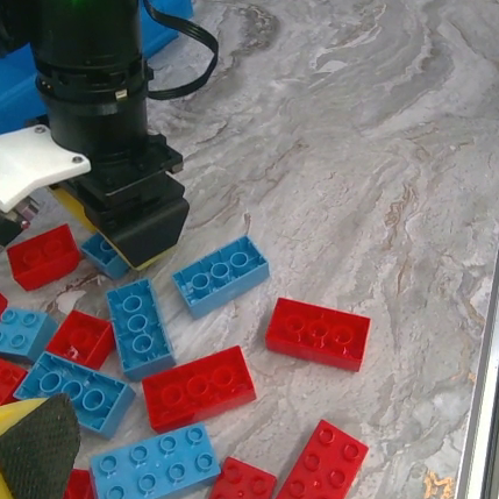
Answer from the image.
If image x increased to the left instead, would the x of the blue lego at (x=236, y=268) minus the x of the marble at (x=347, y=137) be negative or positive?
positive

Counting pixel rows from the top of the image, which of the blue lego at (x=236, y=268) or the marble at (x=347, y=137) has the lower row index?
the marble

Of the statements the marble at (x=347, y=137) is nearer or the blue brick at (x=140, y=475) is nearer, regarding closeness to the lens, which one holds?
the blue brick is nearer

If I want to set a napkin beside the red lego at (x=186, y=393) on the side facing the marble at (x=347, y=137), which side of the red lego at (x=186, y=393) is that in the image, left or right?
right

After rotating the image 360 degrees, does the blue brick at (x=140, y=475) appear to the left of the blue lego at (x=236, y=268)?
yes

